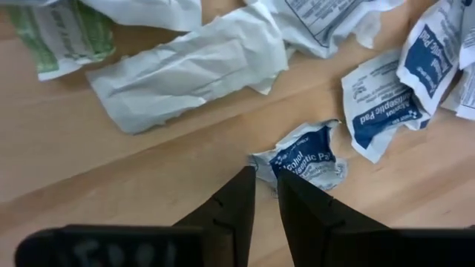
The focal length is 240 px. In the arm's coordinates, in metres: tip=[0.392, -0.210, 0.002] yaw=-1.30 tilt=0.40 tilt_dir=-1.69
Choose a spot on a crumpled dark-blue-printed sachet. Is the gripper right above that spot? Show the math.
Crumpled dark-blue-printed sachet: at (303, 154)
Where the gripper would land: (261, 177)
Error right in the image: about 0.016 m
Error up in the image: about 0.013 m
Image right, in the arm's axes = (cos(yaw), sin(yaw)) = (cos(-1.30), sin(-1.30)) = (0.267, -0.964)
Image up, in the arm's axes = (-sin(yaw), cos(yaw)) = (0.964, 0.267)
Move = error right * image right + error up * image up = 0.016 * (0.267, -0.964) + 0.013 * (0.964, 0.267) = (0.017, -0.012) m
Target = tip + move = (0.392, -0.210) + (0.017, -0.012) = (0.409, -0.222) m
Length of the move = sqrt(0.017^2 + (-0.012)^2) = 0.021 m
Lined up (within 0.02 m)? 0.021 >= 0.02, so no
